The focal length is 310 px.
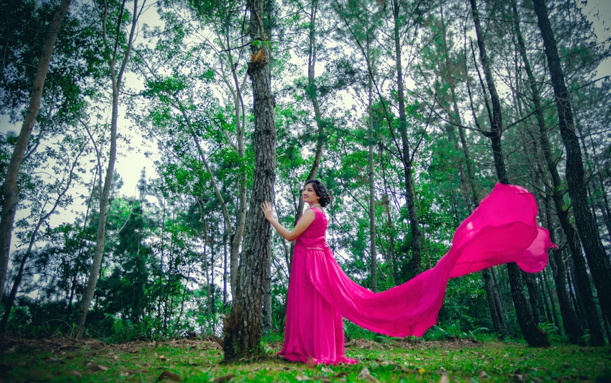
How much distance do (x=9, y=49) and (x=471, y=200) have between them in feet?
62.1

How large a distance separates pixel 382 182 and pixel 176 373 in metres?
17.5

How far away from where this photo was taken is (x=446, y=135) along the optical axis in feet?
48.6

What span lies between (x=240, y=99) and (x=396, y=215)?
1213 centimetres

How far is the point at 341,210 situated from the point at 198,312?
39.7 feet

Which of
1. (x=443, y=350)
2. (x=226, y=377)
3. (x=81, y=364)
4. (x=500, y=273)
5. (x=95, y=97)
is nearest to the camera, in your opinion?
(x=226, y=377)

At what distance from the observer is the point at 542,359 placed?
172 inches

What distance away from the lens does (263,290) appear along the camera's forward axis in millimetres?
4047

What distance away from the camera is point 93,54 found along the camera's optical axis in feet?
35.5

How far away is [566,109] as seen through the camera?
21.9ft

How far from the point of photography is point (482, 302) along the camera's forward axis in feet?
59.0

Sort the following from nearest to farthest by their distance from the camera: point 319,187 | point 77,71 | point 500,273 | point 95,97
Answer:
point 319,187, point 77,71, point 95,97, point 500,273

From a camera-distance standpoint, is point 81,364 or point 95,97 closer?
point 81,364

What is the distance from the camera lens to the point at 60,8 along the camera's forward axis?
745 centimetres

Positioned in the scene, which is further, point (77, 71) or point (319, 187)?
point (77, 71)

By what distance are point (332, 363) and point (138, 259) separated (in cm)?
1981

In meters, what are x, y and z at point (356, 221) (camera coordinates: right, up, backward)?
(3.91, -2.30, -23.53)

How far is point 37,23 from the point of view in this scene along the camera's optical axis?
854 cm

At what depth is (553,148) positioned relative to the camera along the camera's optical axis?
13.6 m

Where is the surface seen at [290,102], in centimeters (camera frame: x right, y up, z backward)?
(-64, 381, -1320)

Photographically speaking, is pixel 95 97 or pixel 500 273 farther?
pixel 500 273

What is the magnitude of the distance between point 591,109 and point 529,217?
9365 mm

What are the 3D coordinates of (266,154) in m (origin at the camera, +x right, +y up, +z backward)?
(-0.57, 0.55, -4.49)
